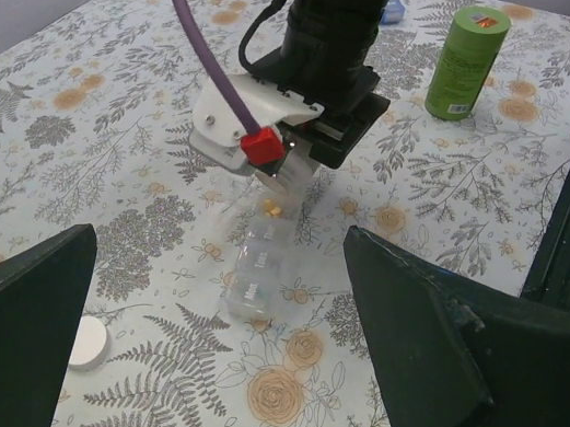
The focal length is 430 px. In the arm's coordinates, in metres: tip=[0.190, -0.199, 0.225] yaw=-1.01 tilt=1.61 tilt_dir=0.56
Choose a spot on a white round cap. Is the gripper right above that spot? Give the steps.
White round cap: at (91, 345)
Spot straight below the gripper: (240, 404)
Offset right in the image: about -0.115 m
Offset up in the image: about 0.042 m
Image right, in the arm's axes = (cos(yaw), sin(yaw)) = (cos(-1.01), sin(-1.01)) = (0.532, -0.847)
Image up, in the arm's axes = (-sin(yaw), cos(yaw)) = (0.847, 0.532)
Move = offset right * image right + offset up * image up = -0.115 * (0.532, -0.847) + 0.042 * (0.847, 0.532) = (-0.026, 0.120) m
Goal = tip + move = (0.190, -0.199) + (-0.026, 0.120) = (0.164, -0.079) m
Distance to move = sqrt((-0.026)^2 + 0.120^2) = 0.123 m
Lined up (within 0.02 m)? 0.123 >= 0.02, so no
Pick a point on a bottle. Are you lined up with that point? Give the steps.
Bottle: at (479, 27)
Spot straight below the gripper: (240, 404)
Offset right in the image: about 0.231 m
Offset up in the image: about 0.287 m
Image right, in the arm's axes = (cos(yaw), sin(yaw)) = (cos(-1.01), sin(-1.01)) = (0.532, -0.847)
Image up, in the arm's axes = (-sin(yaw), cos(yaw)) = (0.847, 0.532)
Move = offset right * image right + offset up * image up = 0.231 * (0.532, -0.847) + 0.287 * (0.847, 0.532) = (0.366, -0.043) m
Goal = tip + move = (0.190, -0.199) + (0.366, -0.043) = (0.556, -0.242) m
Distance to move = sqrt(0.366^2 + (-0.043)^2) = 0.369 m
Lined up (within 0.02 m)? 0.369 >= 0.02, so no
